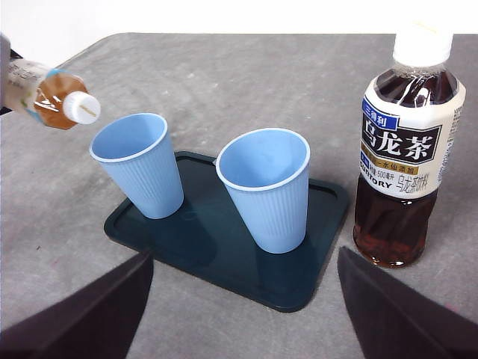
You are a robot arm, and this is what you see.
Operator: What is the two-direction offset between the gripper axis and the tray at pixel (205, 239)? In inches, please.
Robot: 1.8 left, 5.0 down
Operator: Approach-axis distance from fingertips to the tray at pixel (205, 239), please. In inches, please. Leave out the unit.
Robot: 8.7
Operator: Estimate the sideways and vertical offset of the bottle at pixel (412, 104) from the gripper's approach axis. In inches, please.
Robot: 3.9 right, 1.6 up
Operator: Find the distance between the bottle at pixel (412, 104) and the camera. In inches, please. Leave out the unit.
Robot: 7.9
